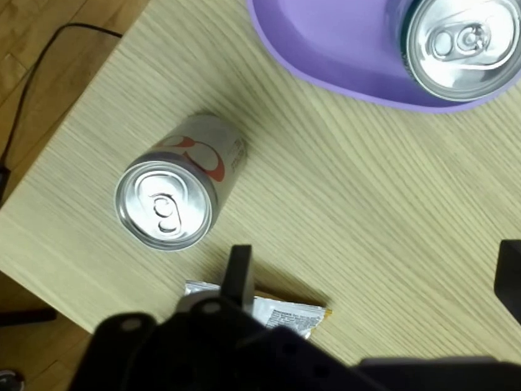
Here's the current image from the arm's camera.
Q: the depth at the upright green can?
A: 7.5 in
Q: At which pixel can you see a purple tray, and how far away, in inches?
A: column 323, row 46, 11.8 in
